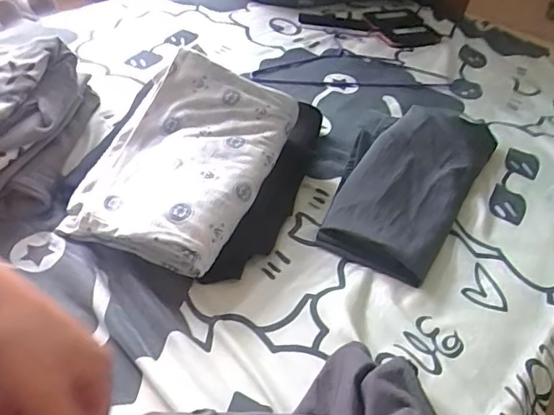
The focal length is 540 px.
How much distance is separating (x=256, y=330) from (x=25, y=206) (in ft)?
1.07

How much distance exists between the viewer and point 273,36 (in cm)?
107.8

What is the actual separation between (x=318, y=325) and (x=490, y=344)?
18.3 centimetres

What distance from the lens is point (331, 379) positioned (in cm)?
51.1

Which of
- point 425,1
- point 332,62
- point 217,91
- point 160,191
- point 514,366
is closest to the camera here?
point 514,366

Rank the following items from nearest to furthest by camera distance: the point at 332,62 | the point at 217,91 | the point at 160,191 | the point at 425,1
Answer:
1. the point at 160,191
2. the point at 217,91
3. the point at 332,62
4. the point at 425,1

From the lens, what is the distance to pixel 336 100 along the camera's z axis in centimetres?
93.6

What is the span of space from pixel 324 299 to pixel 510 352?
20.2 centimetres

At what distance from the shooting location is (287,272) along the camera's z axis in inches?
24.81

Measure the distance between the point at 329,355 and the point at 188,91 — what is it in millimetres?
383

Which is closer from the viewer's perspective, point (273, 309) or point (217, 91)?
point (273, 309)

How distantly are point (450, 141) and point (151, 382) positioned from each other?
0.53 m

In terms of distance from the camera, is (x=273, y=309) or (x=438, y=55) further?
(x=438, y=55)

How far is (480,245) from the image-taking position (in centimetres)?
68.1

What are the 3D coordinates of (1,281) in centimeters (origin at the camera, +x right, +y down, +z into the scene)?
(-14.1, 3.8, 27.6)

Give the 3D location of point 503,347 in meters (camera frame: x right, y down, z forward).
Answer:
(0.239, 0.147, 0.573)

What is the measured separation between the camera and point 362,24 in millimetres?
1143

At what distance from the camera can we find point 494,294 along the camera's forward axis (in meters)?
0.62

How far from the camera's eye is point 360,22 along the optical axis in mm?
1148

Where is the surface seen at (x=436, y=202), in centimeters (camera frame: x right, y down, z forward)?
(20.9, -0.7, 71.1)

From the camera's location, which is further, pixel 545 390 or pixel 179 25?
pixel 179 25

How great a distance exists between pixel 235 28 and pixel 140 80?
0.24 meters

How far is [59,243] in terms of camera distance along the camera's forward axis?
63.8 cm
